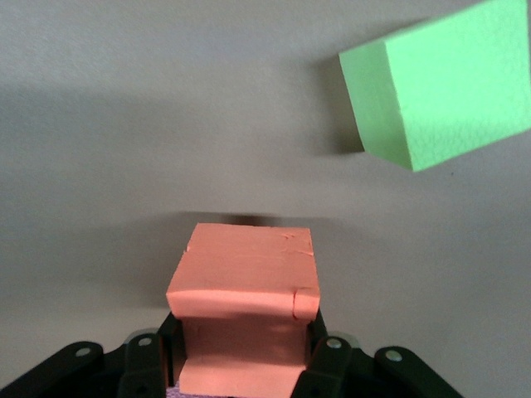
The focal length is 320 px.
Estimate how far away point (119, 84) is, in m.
0.18
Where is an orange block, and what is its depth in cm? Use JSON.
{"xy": [244, 296], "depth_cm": 12.5}
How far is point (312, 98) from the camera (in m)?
0.19
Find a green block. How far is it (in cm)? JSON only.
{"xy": [440, 89], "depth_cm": 13.7}
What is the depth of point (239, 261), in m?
0.14
